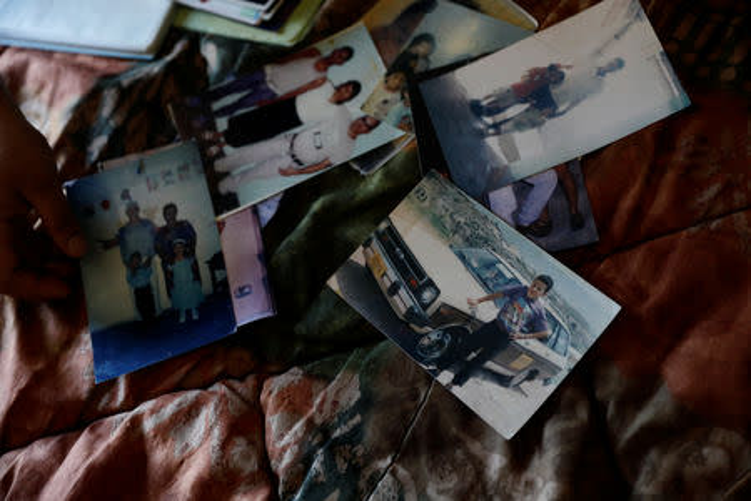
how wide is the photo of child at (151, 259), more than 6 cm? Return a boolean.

true

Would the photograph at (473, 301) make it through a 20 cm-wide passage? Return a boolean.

true

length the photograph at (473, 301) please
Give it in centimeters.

approximately 14.1 cm

